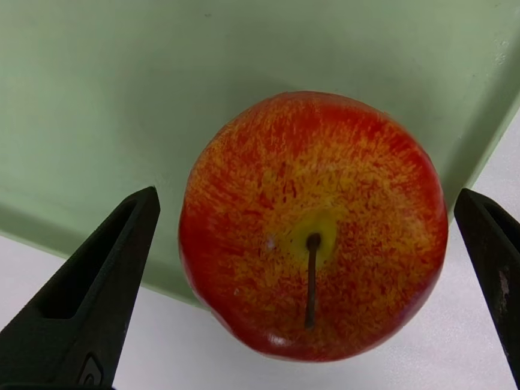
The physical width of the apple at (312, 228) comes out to 2.7 inches.
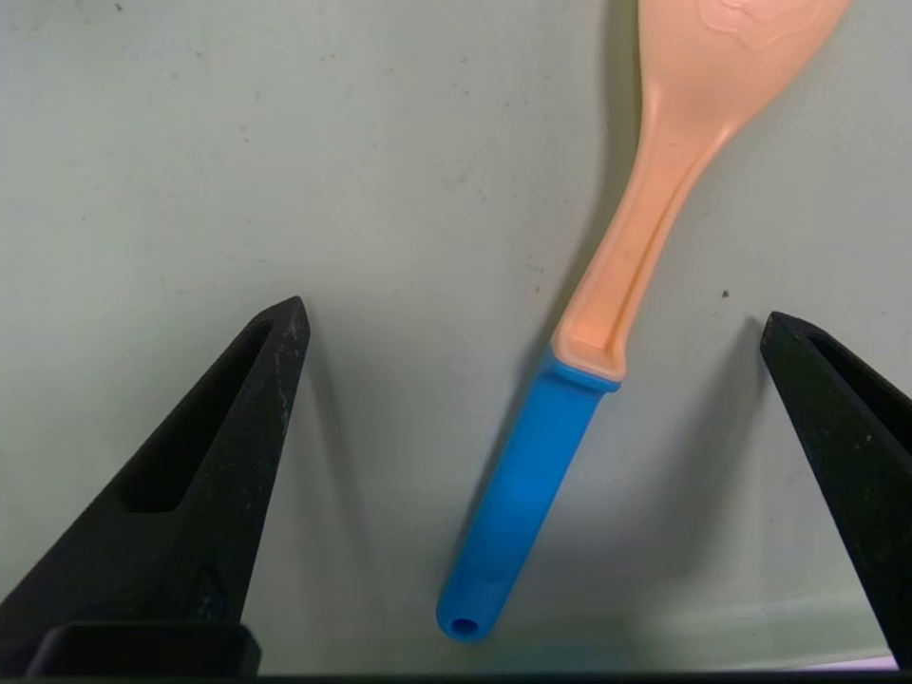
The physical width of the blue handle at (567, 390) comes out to 0.6 inches.
